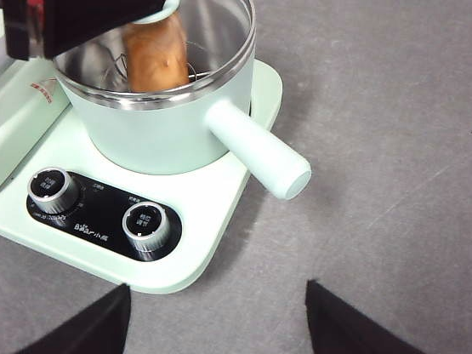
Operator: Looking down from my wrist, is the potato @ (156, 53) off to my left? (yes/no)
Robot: yes
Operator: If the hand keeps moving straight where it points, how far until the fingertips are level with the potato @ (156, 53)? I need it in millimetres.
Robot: 197 mm
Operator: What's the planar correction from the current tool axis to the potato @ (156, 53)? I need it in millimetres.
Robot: left 44 mm, up 73 mm
